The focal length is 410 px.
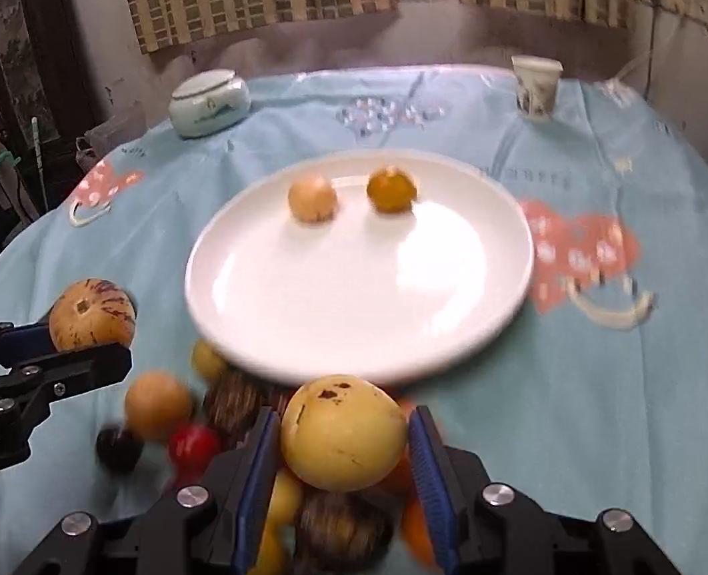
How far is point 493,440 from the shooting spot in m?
0.203

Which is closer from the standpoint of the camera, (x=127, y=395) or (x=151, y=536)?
(x=151, y=536)

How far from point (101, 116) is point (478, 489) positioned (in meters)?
1.964

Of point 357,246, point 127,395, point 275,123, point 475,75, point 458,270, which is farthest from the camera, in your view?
point 475,75

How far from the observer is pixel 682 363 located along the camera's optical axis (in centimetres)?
20.8

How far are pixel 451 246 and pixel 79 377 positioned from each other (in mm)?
265

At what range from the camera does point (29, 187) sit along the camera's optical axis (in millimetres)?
1402

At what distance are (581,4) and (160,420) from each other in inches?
45.19

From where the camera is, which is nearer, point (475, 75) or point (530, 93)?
point (530, 93)

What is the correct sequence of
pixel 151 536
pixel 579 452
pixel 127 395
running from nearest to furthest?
pixel 151 536 → pixel 579 452 → pixel 127 395

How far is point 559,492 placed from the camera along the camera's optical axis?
0.173 metres

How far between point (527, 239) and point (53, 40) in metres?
1.785

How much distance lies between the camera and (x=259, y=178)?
44.8cm

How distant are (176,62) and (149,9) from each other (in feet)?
0.810

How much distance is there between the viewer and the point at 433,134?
48.7 cm

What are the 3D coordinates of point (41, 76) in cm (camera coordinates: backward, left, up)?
(-111.6, 123.2, 87.6)

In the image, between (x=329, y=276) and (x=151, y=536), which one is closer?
(x=151, y=536)

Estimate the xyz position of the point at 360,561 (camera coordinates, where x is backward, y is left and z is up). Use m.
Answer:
(-0.150, -0.003, -0.119)

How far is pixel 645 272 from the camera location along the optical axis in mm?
273

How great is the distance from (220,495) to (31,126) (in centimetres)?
199.9

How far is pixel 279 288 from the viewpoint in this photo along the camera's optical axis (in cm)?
30.5

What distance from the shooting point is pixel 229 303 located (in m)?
0.292

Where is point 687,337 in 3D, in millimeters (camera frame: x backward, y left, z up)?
(-220, -238, -31)
